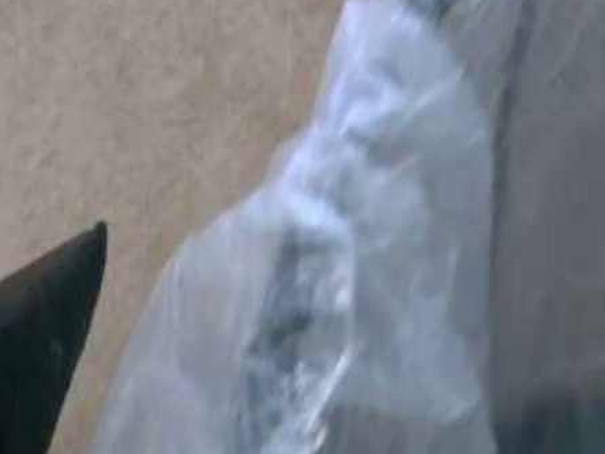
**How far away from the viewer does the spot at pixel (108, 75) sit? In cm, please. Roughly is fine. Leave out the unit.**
44

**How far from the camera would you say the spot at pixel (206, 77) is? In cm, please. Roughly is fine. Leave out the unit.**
43

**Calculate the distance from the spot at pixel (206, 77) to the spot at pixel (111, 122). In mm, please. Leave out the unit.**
63

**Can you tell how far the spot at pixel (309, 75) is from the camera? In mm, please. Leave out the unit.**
418

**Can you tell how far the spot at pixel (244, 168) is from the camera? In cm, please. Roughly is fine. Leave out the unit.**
40

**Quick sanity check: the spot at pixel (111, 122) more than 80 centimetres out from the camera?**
nope

